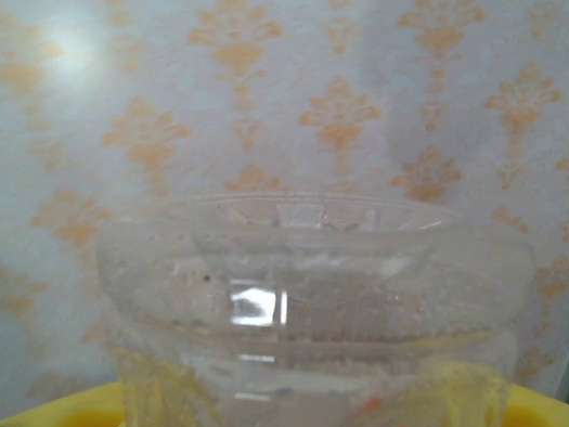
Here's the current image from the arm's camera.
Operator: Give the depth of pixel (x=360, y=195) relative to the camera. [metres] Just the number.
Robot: 0.347
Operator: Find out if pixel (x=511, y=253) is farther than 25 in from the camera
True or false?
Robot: false
